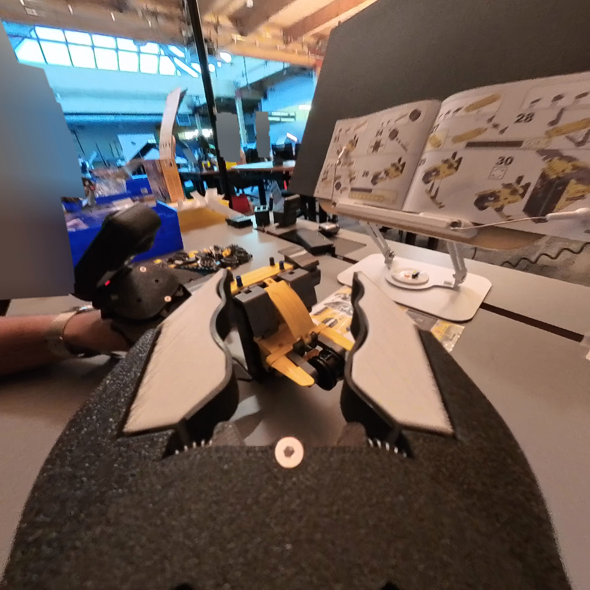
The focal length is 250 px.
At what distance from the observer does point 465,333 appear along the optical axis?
0.326 meters

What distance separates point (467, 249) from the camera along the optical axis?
240.5 centimetres

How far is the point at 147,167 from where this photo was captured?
3.571 feet

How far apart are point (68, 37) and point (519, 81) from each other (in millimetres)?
7482

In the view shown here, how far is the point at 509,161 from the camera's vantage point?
23.9 centimetres

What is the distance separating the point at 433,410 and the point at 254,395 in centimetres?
23.0

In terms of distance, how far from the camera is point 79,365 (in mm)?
322

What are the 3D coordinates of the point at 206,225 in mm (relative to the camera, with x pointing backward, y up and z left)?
(-922, 261, 330)

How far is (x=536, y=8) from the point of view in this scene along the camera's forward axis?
227 mm

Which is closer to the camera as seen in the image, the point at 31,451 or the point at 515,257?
the point at 31,451

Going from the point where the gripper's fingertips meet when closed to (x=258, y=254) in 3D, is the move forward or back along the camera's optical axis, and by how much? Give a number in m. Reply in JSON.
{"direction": "forward", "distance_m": 0.466}

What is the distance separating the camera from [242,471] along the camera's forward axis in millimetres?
49

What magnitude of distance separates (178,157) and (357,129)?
5671mm

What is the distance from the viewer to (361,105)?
38.4 centimetres

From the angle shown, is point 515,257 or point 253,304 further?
point 515,257

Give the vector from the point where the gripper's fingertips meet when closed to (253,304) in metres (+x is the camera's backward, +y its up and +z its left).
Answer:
(-0.052, -0.023, 0.034)

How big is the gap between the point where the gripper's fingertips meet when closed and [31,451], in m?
0.301

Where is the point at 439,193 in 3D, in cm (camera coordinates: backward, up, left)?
(-28.5, 11.7, -16.7)

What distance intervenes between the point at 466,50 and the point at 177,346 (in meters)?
0.410

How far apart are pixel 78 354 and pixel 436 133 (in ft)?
1.606

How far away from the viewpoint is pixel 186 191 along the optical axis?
4.153 metres

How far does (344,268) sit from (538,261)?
2.509m

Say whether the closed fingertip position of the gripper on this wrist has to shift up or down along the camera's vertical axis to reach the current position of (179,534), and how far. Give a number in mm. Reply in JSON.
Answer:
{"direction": "down", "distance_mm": 54}

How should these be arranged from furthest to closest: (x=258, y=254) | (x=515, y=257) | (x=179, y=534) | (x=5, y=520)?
(x=515, y=257), (x=258, y=254), (x=5, y=520), (x=179, y=534)

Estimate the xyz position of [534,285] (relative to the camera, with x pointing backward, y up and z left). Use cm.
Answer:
(-41.0, 1.6, -39.7)

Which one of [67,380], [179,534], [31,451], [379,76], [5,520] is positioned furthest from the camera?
[379,76]

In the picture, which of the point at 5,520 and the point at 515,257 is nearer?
the point at 5,520
